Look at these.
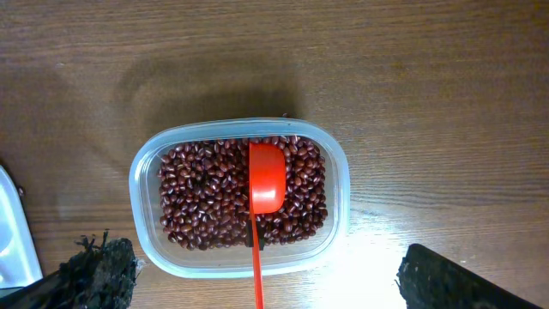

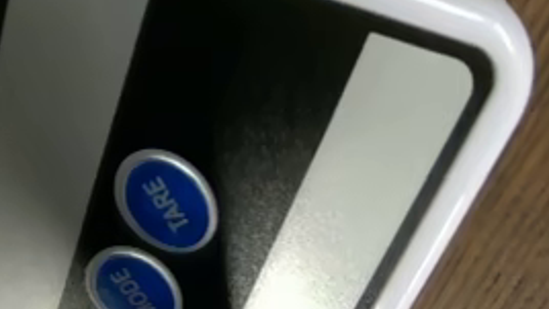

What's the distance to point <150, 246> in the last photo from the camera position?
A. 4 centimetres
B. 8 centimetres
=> B
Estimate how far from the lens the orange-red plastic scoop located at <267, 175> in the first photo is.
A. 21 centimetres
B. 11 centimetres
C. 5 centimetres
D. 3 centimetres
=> A
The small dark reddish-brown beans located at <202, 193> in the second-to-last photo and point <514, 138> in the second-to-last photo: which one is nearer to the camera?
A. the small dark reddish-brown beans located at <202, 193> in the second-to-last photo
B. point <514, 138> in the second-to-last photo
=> A
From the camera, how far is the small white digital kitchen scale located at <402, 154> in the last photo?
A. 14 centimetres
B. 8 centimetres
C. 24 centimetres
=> B
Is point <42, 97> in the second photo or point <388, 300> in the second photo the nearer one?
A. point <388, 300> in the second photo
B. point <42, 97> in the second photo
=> B
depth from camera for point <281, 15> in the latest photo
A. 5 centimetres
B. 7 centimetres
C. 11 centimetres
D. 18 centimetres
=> B
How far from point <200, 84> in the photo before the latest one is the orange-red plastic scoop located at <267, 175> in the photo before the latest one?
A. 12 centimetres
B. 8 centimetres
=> A
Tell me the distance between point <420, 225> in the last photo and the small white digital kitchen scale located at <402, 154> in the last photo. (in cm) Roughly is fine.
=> 1 centimetre
